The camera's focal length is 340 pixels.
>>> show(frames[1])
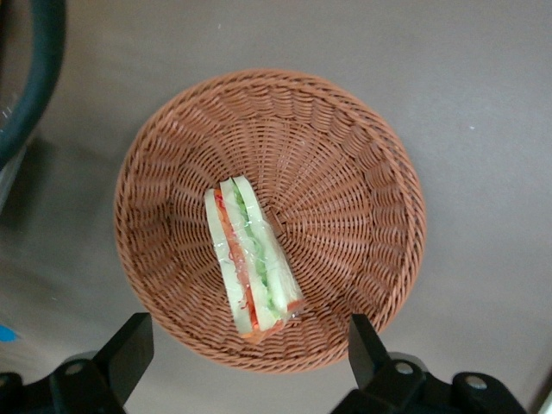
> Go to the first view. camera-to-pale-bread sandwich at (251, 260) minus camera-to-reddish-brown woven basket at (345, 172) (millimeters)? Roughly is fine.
-55mm
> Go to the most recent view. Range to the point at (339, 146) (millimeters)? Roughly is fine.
330mm
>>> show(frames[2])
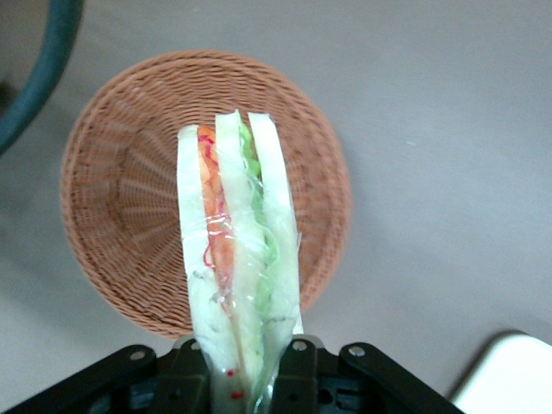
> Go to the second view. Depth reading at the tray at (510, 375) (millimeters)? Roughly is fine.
372mm
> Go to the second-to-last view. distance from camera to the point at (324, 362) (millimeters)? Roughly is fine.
329mm
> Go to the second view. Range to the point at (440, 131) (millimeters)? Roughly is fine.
343mm
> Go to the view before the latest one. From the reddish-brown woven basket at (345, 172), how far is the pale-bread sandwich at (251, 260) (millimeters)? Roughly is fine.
130mm
